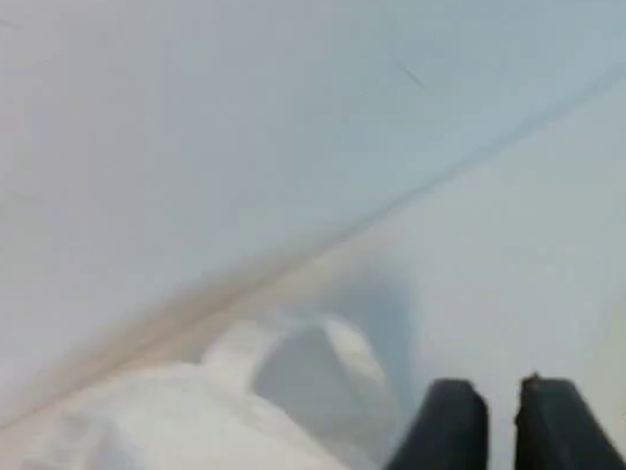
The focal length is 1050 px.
range the point at (299, 177) to the point at (498, 326) (centimeters)	12.3
the point at (320, 91) depth (centimeters)	47.3
camera range to the point at (196, 97) (centimeters)	44.4
the point at (543, 128) depth estimate (centimeters)	56.6
